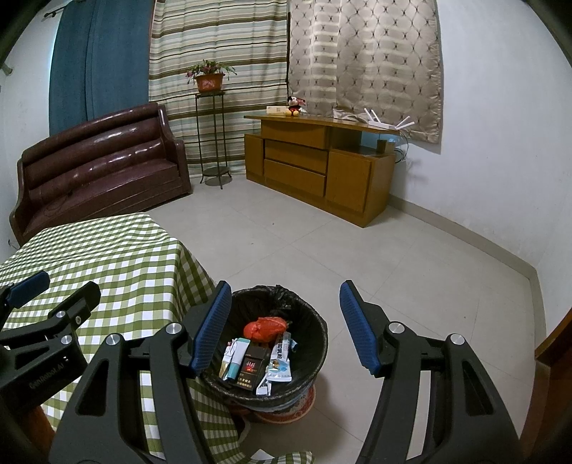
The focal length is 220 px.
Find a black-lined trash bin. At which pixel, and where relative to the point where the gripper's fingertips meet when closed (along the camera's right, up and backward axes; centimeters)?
(315, 321), offset (4.7, -11.2, -21.2)

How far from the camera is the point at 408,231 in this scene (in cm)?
140.7

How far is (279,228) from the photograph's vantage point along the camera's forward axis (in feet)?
4.697

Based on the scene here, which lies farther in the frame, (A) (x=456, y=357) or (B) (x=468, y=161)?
(B) (x=468, y=161)

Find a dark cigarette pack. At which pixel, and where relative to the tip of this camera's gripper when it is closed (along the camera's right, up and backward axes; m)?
[252,366], offset (-0.058, -0.192, -0.193)

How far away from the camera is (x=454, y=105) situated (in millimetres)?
1007

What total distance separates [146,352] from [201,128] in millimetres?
2274

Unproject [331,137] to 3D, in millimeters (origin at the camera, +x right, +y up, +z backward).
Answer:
(296, 612, -1329)

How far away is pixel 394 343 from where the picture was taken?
6.7 centimetres

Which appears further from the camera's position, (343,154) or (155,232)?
(343,154)

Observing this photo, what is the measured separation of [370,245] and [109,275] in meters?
1.291

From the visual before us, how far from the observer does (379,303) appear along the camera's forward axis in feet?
2.977

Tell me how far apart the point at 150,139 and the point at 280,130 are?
139.4cm

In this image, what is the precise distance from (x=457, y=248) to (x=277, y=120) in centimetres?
161.9

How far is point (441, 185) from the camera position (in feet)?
4.383

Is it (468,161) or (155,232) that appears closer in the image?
(155,232)

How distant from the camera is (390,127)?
48.70 inches

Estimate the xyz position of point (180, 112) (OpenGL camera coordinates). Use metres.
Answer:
(-1.121, 1.272, -1.905)

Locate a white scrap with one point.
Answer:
[263,455]

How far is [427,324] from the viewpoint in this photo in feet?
2.549

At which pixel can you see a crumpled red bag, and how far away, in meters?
(266, 327), 0.362 meters
